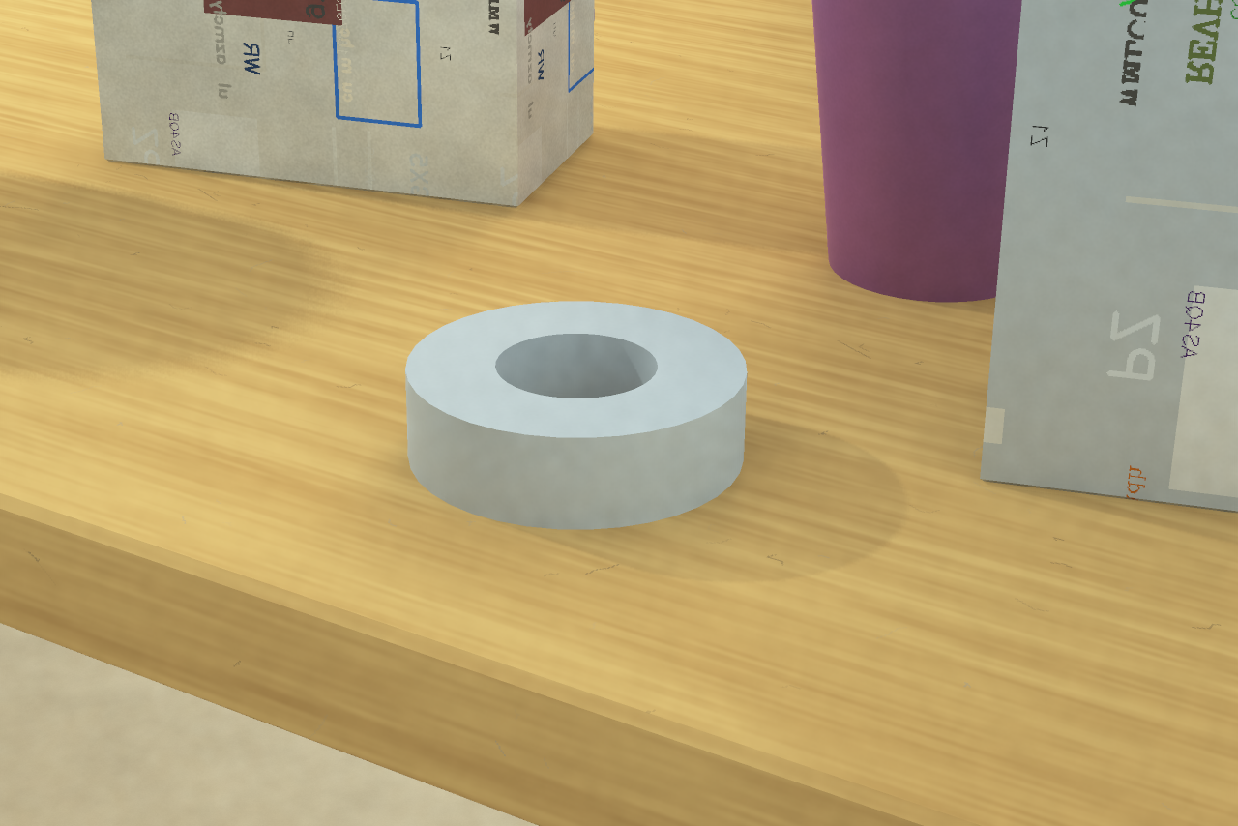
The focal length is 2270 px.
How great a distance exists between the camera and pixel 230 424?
0.46 metres

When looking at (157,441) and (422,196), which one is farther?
(422,196)

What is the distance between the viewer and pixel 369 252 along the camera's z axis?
555mm

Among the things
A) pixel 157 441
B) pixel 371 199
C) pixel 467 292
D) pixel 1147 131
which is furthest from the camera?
pixel 371 199

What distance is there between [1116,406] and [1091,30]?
0.07 meters

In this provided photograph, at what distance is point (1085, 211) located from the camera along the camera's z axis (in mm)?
416

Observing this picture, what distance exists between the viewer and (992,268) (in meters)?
0.53

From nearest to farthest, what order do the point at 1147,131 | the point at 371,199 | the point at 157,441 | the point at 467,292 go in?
1. the point at 1147,131
2. the point at 157,441
3. the point at 467,292
4. the point at 371,199

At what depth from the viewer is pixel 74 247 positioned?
556 mm

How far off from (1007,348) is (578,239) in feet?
0.53

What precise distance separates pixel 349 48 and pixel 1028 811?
1.022 feet

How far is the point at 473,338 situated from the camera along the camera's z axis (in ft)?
1.50

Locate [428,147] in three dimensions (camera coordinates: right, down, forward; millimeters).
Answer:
(-49, -68, 585)

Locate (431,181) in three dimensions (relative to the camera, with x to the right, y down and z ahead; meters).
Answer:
(-0.049, -0.060, 0.589)

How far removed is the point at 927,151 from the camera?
51.1cm

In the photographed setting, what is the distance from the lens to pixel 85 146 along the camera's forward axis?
0.63 m

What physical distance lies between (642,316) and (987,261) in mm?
100

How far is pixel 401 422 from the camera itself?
46.6 cm

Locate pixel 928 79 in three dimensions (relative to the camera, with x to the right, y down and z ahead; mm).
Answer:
(68, -74, 502)

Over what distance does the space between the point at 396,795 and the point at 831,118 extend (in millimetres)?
941

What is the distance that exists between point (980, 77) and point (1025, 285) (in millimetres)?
91

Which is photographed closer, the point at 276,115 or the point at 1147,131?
the point at 1147,131
